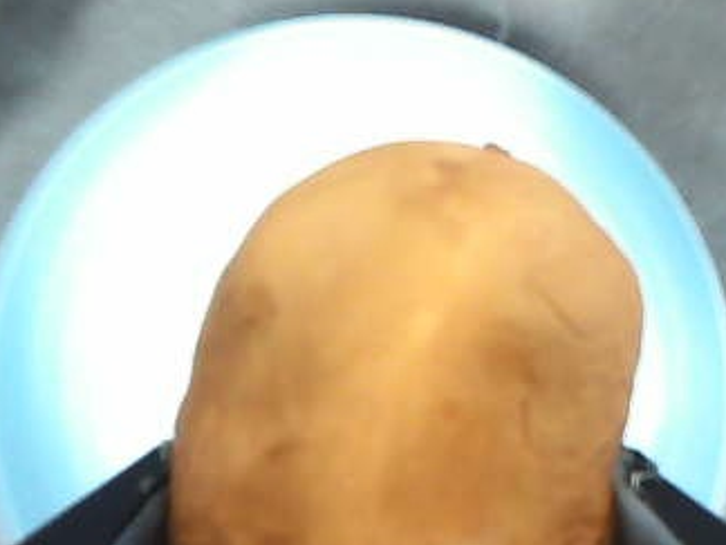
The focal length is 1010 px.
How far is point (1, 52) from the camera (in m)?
0.288
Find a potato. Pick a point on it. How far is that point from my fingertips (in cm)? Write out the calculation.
Where the fingertips would meet: pixel (388, 467), depth ≈ 13.4 cm
Potato: pixel (404, 411), depth ≈ 9.8 cm
Forward = object depth − fingertip depth = 9.8 − 13.4 = -3.6 cm
Right of the fingertips ≈ 0.2 cm
Down from the fingertips ≈ -1.2 cm
Distance = √(forward² + right² + down²) = √((-3.6)² + 0.2² + (-1.2)²) = 3.8 cm
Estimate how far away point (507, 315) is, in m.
0.103
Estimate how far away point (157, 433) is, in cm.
28.7
